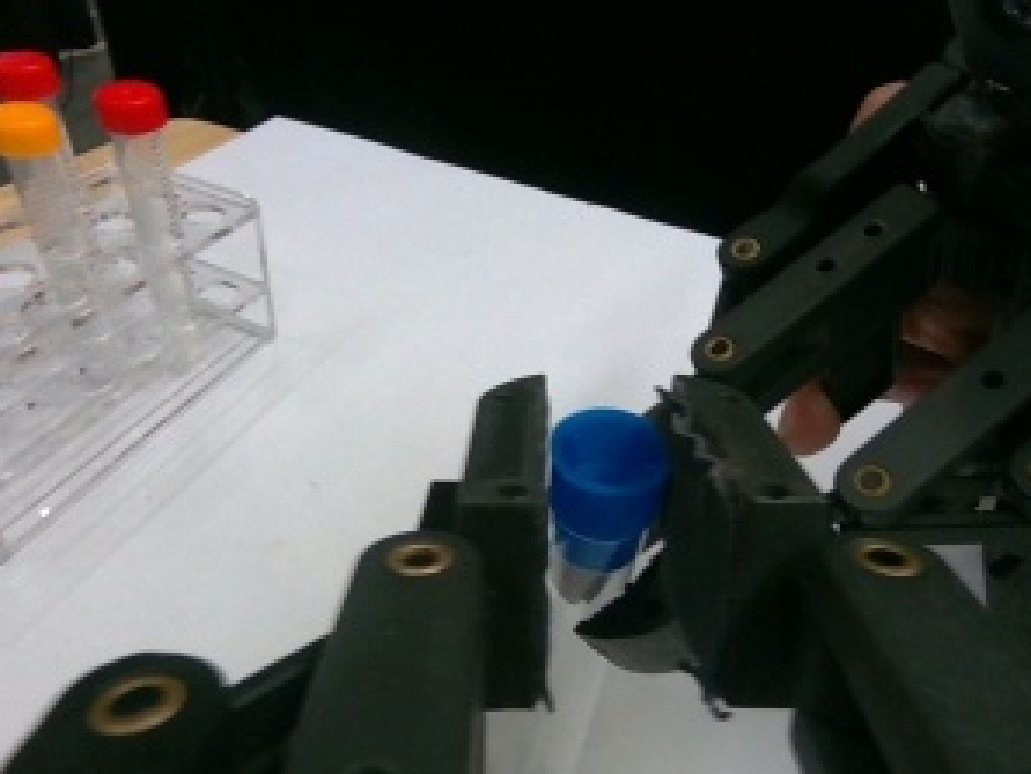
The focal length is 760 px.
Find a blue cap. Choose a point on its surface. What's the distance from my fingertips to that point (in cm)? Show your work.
Where the fingertips would meet: pixel (602, 467), depth ~ 11.4 cm
Blue cap: pixel (612, 466), depth ~ 9.6 cm
Forward = object depth - fingertip depth = 9.6 - 11.4 = -1.8 cm
Right of the fingertips ~ 0.0 cm
Down from the fingertips ~ -0.1 cm
Total distance = sqrt(forward**2 + right**2 + down**2) = sqrt((-1.8)**2 + 0.0**2 + (-0.1)**2) = 1.8 cm
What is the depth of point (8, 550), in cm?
26.0
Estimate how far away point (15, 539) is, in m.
0.27
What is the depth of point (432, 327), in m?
0.39
